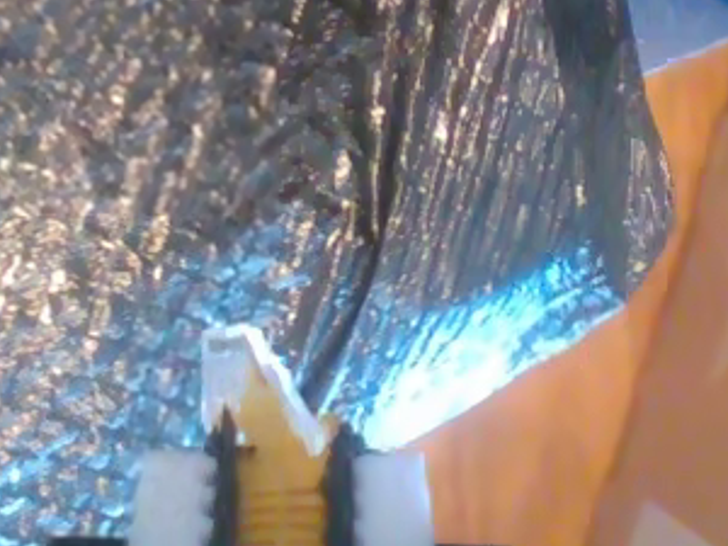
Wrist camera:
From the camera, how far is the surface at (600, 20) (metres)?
0.364 metres
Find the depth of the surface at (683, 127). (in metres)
2.027 metres
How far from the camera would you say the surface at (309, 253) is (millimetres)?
336 millimetres
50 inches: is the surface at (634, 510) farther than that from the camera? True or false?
true
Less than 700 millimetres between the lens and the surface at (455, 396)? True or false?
true
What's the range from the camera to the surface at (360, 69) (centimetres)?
32.7 centimetres
